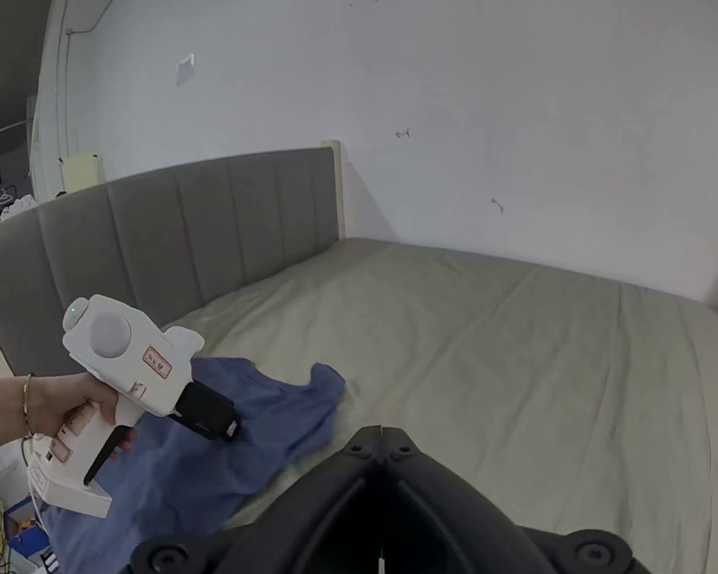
**how far away is the shirt seen at x=205, y=448 from the camera in this shot
Use inches. Number only.**
12.6

**The grey padded headboard seen at x=171, y=232 and pixel x=344, y=130: which one is nearer to the camera?**
grey padded headboard seen at x=171, y=232

**Measure the grey padded headboard seen at x=171, y=232 to the shirt seen at x=205, y=448, straight line. Use inches. Number only.**
20.1

